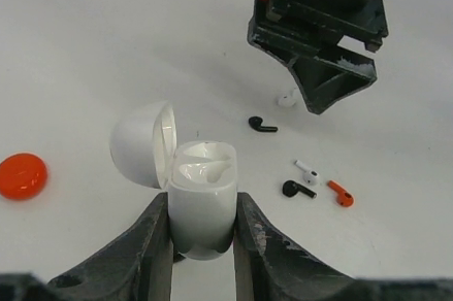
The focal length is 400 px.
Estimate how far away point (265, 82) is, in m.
0.47
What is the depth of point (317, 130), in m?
0.43
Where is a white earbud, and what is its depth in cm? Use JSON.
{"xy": [310, 175], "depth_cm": 39.7}
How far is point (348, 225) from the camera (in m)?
0.37
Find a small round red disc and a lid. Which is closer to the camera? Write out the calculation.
Small round red disc: pixel (21, 175), depth ≈ 38.2 cm
Lid: pixel (142, 141), depth ≈ 11.6 cm
Comparison: 11.6 < 38.2
Answer: lid
